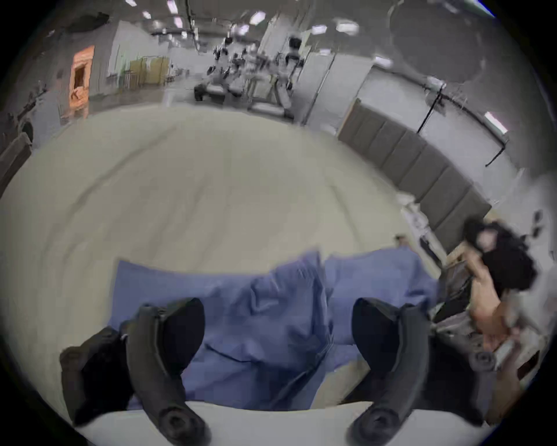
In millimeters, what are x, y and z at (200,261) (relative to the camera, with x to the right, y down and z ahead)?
(-94, 45, 180)

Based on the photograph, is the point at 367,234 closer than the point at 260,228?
No

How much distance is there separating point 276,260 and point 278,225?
0.069m

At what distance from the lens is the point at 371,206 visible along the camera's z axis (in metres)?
0.499

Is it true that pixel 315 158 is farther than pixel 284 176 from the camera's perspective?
Yes

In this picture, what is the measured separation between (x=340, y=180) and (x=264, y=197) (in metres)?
0.352

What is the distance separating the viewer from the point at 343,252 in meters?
0.287

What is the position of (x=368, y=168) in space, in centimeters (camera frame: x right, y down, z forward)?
(55.8, -34.2, 89.1)

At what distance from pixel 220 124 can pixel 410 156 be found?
0.980 m

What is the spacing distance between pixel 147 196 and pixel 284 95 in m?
2.622

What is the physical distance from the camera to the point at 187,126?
43.7 centimetres

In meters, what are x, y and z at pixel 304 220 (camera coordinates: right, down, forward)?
(0.047, -0.005, 0.306)

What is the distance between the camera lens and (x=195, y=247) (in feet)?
0.619

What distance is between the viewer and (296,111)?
3.101 m

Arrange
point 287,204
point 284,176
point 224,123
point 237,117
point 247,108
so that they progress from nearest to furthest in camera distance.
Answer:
1. point 287,204
2. point 284,176
3. point 224,123
4. point 237,117
5. point 247,108

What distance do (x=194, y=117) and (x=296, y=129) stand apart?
2.135 ft

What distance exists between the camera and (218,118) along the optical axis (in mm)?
600

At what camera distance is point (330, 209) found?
1.221ft

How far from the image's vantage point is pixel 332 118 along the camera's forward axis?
2365 mm

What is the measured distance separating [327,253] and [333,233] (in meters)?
0.060

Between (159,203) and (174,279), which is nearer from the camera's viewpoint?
(174,279)

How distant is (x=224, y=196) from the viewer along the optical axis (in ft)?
0.884

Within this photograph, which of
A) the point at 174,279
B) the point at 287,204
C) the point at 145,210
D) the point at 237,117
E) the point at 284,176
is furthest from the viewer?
the point at 237,117
